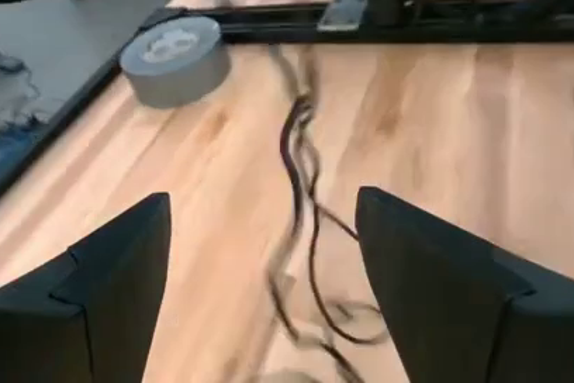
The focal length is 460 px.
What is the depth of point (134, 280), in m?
0.07
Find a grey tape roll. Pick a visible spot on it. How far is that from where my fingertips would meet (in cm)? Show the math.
Where the fingertips would meet: at (269, 213), depth: about 11.0 cm
Grey tape roll: at (175, 59), depth: about 55.4 cm
Ahead = object depth - fingertip depth = 55.4 - 11.0 = 44.4 cm
Right of the fingertips: about -7.3 cm
Down from the fingertips: about -10.9 cm
Straight-line distance = sqrt(ahead^2 + right^2 + down^2) = sqrt(44.4^2 + (-7.3)^2 + (-10.9)^2) = 46.3 cm
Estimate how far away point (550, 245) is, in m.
0.31
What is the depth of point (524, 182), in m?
0.35
